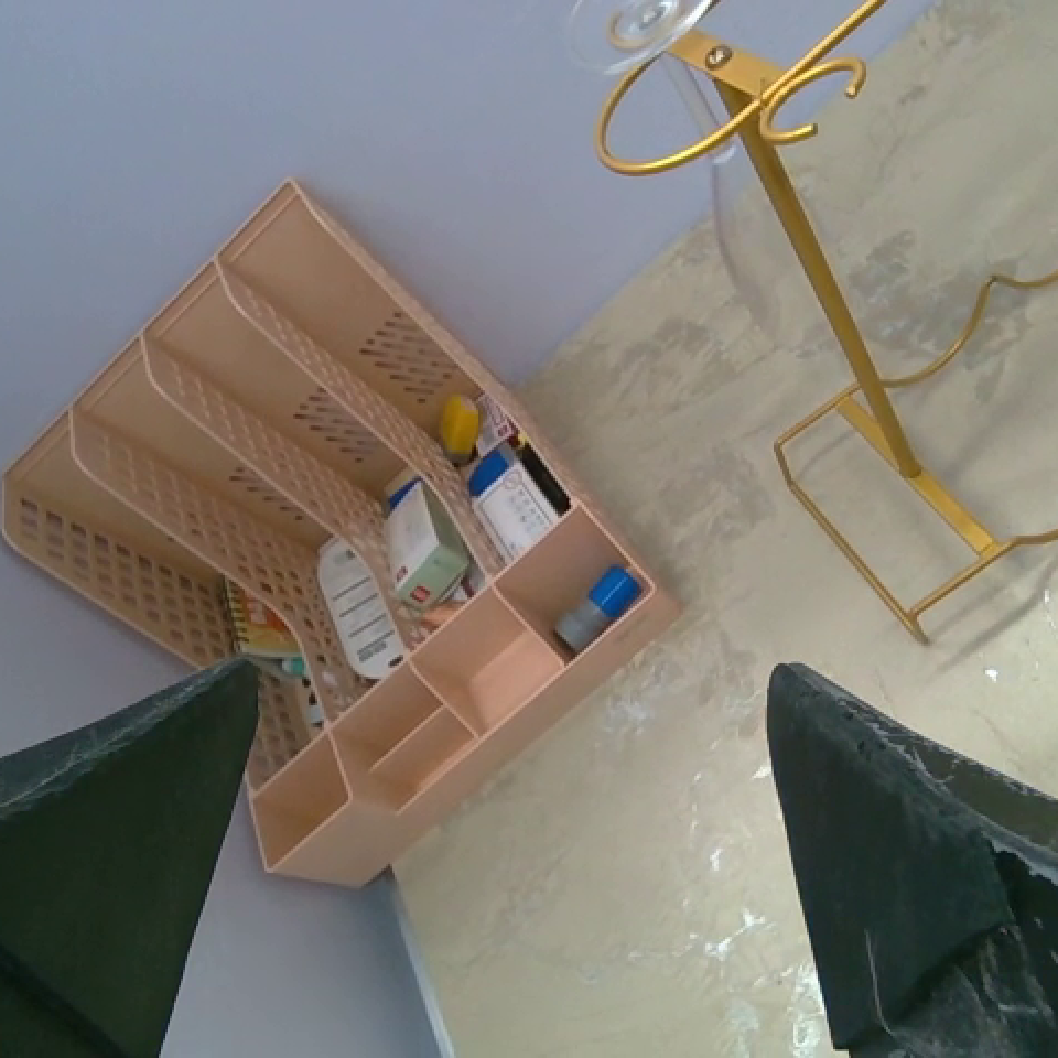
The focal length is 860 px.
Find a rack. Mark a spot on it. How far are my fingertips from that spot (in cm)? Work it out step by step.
Where the fingertips would meet: pixel (512, 681), depth: about 14.8 cm
Rack: pixel (243, 439), depth: about 65.1 cm
Ahead = object depth - fingertip depth = 65.1 - 14.8 = 50.3 cm
Right of the fingertips: about -23.3 cm
Down from the fingertips: about -9.9 cm
Straight-line distance = sqrt(ahead^2 + right^2 + down^2) = sqrt(50.3^2 + (-23.3)^2 + (-9.9)^2) = 56.3 cm
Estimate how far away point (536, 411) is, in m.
0.78
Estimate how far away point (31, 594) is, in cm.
60.6
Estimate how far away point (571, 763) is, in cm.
59.8
